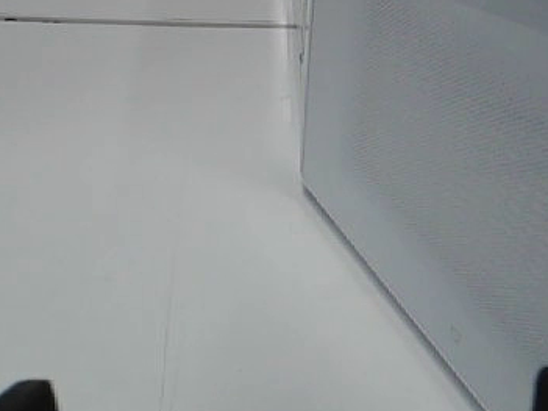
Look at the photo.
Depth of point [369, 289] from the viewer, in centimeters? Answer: 49.9 centimeters
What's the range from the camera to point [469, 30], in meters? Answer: 0.339 meters
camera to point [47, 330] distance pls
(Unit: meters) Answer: 0.474 meters
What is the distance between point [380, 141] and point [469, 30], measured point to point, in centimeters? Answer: 11.2 centimeters
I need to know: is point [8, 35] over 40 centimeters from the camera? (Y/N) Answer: Y
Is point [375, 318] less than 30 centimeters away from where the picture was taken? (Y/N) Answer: N
